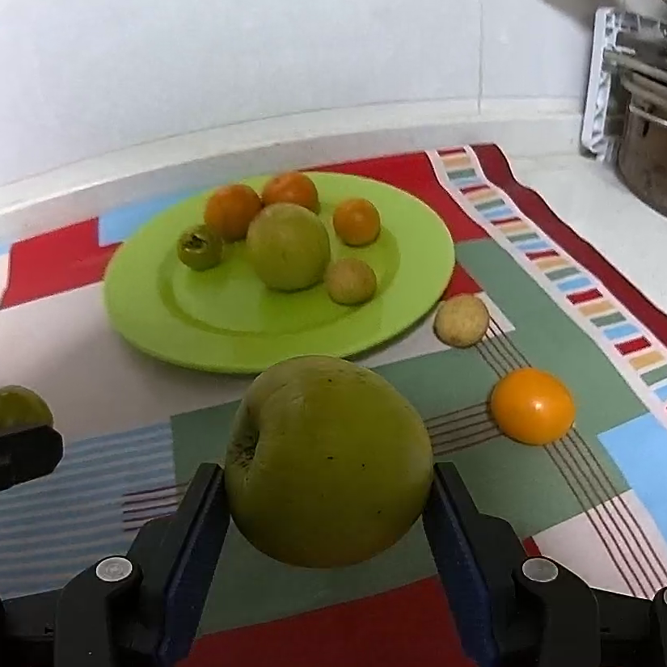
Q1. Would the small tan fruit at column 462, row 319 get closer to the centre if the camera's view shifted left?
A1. no

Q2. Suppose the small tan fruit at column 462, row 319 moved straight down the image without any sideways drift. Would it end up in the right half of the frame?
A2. yes

